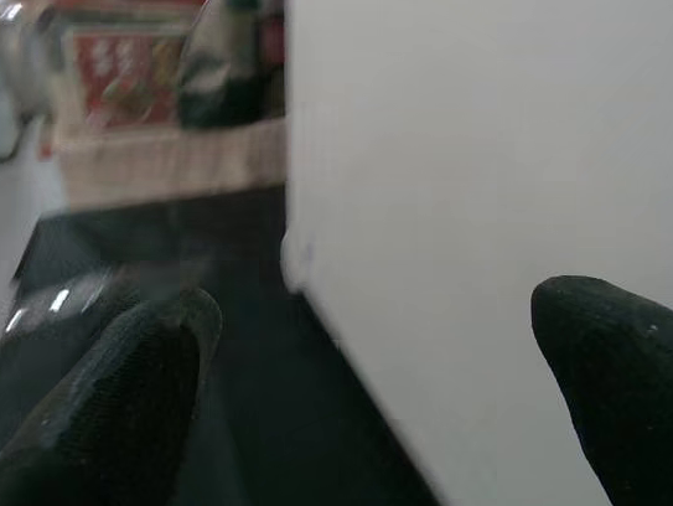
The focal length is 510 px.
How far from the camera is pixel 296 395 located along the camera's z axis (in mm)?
360

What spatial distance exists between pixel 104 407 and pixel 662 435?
7.3 cm

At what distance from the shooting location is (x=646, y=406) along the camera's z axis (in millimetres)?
70

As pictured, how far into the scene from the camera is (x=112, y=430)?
0.065m

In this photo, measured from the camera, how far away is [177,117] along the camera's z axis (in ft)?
3.448

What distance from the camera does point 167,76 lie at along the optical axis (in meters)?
1.022

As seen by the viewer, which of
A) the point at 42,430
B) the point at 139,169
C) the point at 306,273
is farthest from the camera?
the point at 139,169

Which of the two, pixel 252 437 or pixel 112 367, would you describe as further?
pixel 252 437

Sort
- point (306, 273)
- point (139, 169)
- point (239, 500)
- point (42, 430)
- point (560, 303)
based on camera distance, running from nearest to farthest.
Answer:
point (42, 430) < point (560, 303) < point (239, 500) < point (306, 273) < point (139, 169)

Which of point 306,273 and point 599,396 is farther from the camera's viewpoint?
point 306,273

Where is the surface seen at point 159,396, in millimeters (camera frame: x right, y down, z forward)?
(-25, 21, 75)

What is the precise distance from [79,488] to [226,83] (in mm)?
1097

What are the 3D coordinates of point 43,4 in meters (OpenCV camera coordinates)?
(-0.525, -0.448, 0.918)

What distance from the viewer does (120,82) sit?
3.269 feet

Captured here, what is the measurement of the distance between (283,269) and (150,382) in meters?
0.435

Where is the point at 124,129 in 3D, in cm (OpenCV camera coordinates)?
(-42.4, -24.8, 103.1)

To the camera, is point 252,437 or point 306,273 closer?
point 252,437

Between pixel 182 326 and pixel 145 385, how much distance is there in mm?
14

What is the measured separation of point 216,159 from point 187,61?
206 mm

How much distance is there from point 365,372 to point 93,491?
1.044 feet

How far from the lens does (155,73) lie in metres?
1.013

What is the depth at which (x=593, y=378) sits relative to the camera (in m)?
0.081

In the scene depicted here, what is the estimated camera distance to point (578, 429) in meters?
0.087
